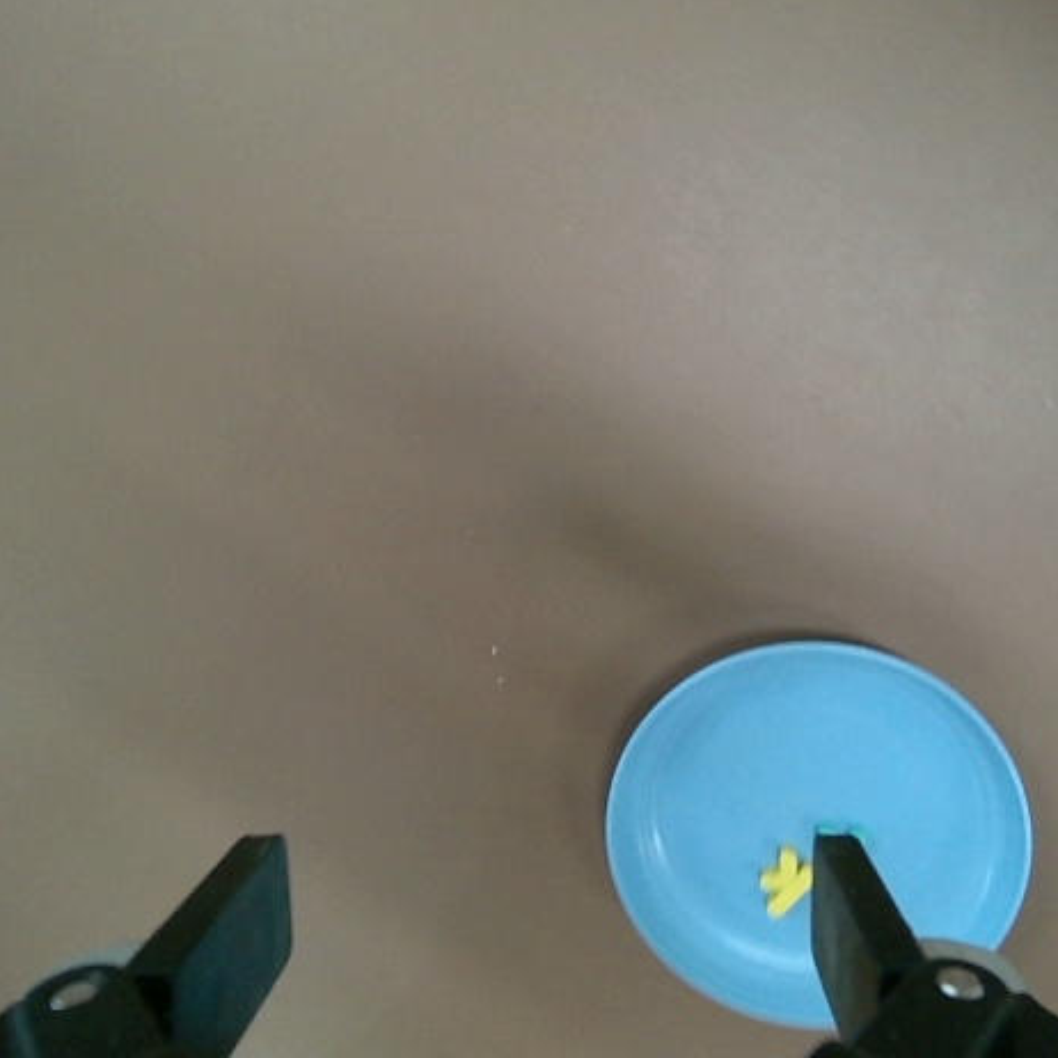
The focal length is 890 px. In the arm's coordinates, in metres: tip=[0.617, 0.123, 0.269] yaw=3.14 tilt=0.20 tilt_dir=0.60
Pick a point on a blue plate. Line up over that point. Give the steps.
Blue plate: pixel (878, 749)
Where the gripper would land: (683, 533)
Error right in the picture ≈ 0.094 m
Error up in the picture ≈ -0.104 m
Picture right, in the arm's axes = (cos(yaw), sin(yaw)) = (cos(3.14), sin(3.14)) = (-1.000, 0.002)
Picture up, in the arm's axes = (-sin(yaw), cos(yaw)) = (-0.002, -1.000)
Move = error right × picture right + error up × picture up = 0.094 × (-1.000, 0.002) + (-0.104) × (-0.002, -1.000) = (-0.094, 0.104) m
Target = tip + move = (0.617, 0.123) + (-0.094, 0.104) = (0.523, 0.227) m
Length of the move = √((-0.094)² + 0.104²) = 0.140 m
Lined up already (within 0.02 m)? 0.140 ≥ 0.02, so no
